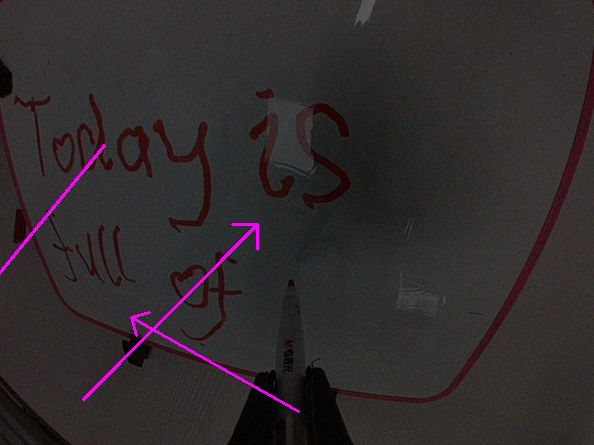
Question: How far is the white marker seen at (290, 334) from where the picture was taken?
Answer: That's 121 millimeters.

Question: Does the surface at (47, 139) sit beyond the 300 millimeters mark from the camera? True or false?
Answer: false

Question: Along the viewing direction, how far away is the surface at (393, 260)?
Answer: Close to 152 millimeters.

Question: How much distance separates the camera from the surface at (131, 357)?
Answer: The surface at (131, 357) sits about 236 millimeters away.

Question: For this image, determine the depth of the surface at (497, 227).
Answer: About 131 millimeters.

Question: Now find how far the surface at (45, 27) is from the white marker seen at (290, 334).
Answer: 211 millimeters or so.

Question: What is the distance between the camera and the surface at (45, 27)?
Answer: Its depth is about 122 millimeters.

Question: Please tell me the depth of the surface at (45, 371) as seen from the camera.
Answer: The camera is 260 millimeters from the surface at (45, 371).

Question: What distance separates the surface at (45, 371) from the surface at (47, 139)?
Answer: About 272 millimeters apart.

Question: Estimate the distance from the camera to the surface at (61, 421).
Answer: 245 millimeters.

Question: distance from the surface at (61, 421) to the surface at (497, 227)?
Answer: Approximately 434 millimeters.

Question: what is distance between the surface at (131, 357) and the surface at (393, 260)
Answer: About 229 millimeters apart.

